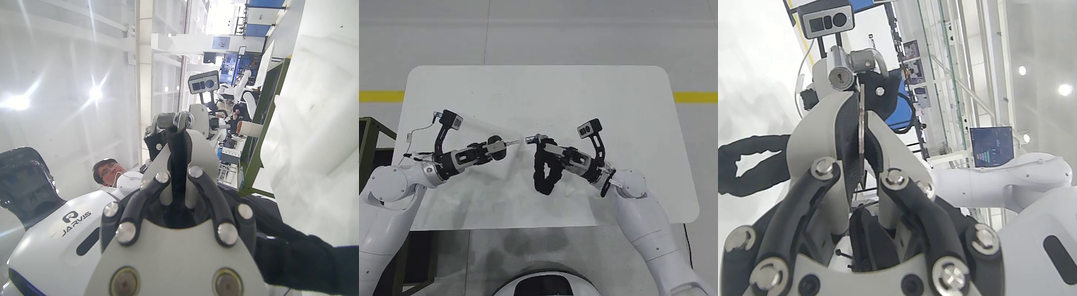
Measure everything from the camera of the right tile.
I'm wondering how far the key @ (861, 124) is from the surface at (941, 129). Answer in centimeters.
565.6 cm
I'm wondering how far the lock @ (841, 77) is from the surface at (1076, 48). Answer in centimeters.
464.8 cm
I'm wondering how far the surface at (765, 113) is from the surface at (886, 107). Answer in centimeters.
30.5 cm
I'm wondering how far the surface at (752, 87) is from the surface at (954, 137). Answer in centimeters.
553.1 cm
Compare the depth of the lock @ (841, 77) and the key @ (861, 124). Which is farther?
the lock
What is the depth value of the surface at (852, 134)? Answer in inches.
4.6 in
